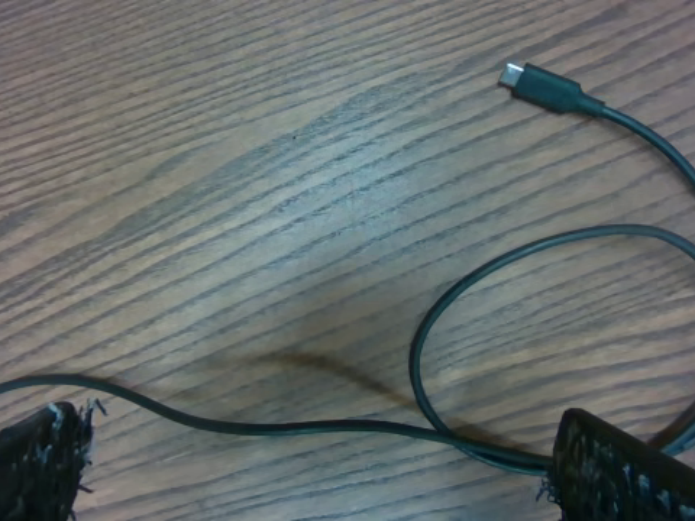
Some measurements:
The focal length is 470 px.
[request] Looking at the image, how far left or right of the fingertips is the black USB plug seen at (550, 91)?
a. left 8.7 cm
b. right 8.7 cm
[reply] b
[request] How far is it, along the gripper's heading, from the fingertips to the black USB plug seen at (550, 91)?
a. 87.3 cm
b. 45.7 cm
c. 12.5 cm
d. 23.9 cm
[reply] c
